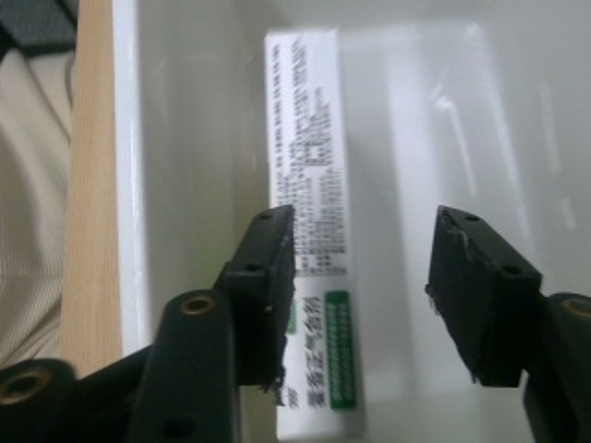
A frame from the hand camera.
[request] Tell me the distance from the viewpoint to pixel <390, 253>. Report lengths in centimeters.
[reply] 22.6 centimeters
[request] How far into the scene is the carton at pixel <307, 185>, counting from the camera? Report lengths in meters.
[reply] 0.136 meters
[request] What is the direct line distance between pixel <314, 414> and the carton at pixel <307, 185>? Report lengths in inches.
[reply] 2.9 inches
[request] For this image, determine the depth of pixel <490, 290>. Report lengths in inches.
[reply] 2.8 inches
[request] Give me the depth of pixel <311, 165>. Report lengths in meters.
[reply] 0.137 meters
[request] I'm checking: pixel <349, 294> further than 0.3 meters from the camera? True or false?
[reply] false
